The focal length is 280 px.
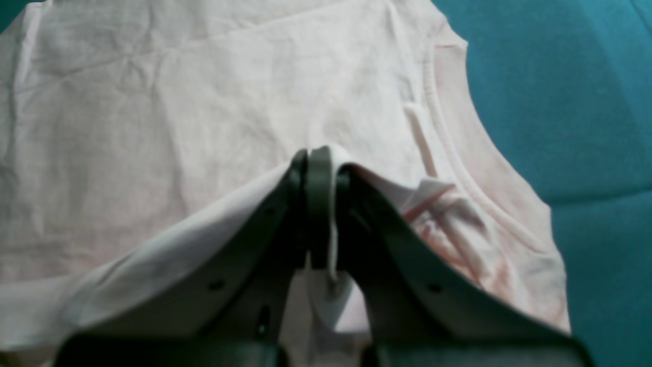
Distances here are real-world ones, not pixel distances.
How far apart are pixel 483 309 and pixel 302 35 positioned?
237 millimetres

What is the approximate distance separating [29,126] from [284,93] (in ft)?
0.701

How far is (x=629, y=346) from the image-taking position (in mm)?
158

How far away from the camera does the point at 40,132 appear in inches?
8.79

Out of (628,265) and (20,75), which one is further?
(20,75)

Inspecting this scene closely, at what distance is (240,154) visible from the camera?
20.1cm

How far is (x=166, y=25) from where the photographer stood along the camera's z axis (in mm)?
250

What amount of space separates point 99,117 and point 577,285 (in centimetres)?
36.2

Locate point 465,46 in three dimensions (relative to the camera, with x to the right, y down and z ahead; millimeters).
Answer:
(111, -111, 224)

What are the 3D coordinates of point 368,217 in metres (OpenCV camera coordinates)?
(0.012, 0.010, 0.080)

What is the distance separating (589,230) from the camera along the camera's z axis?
0.177 metres

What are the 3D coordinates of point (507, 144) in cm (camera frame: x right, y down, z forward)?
(12.8, -2.8, 19.8)

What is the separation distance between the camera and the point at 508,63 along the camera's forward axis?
8.57 inches

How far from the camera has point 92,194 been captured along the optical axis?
0.657 ft

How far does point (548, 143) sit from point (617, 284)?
0.097 metres

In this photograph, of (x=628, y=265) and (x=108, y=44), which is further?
(x=108, y=44)

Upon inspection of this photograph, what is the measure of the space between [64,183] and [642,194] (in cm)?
40.4

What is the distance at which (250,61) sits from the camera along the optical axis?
0.745 feet

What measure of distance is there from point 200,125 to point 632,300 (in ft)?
1.005

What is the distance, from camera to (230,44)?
235mm
